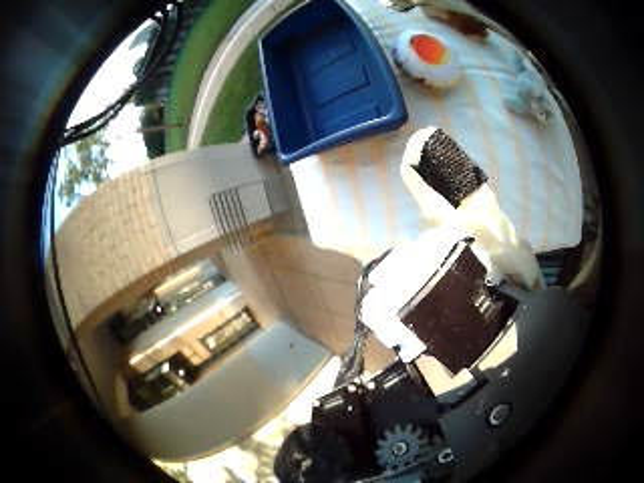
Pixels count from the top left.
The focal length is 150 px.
Of the spot at pixel (327, 264) and the spot at pixel (204, 327), which sits deeper in the scene? The spot at pixel (204, 327).
what is distance of the spot at pixel (397, 236) to the camera
[cm] ~30 cm.
What distance separates the low white wall seen at (190, 210) from the camera (cm)? ~96 cm.
depth from camera for the spot at pixel (341, 345)
[cm] ~235 cm.
